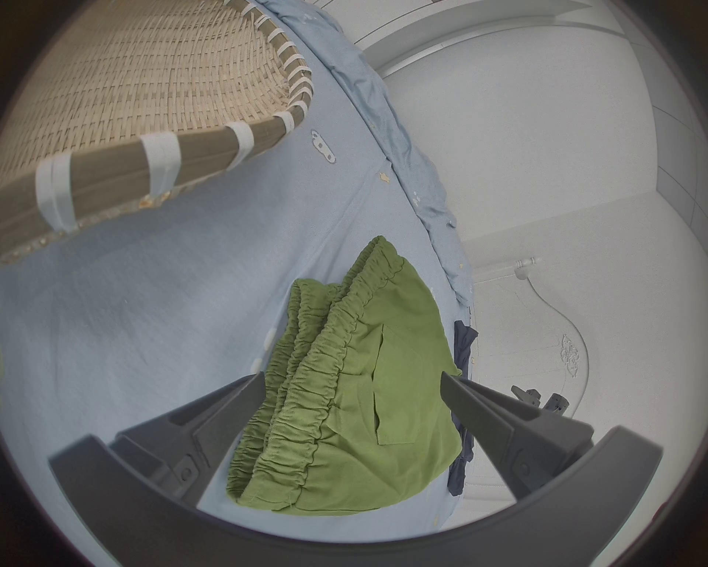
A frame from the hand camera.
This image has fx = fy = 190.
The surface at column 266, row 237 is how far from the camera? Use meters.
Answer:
0.130 meters
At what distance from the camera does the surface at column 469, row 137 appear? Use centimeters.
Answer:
103.2 centimeters
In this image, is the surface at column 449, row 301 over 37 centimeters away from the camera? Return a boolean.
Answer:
true
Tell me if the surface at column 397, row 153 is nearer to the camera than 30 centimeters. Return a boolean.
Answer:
false
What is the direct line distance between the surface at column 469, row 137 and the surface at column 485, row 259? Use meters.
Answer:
0.964 meters
